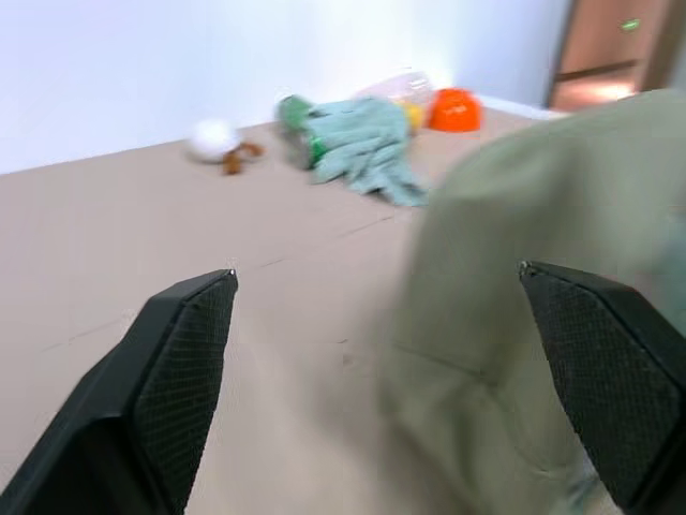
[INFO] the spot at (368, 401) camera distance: 24 centimetres
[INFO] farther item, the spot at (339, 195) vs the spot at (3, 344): the spot at (339, 195)
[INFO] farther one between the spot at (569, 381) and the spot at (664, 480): the spot at (569, 381)
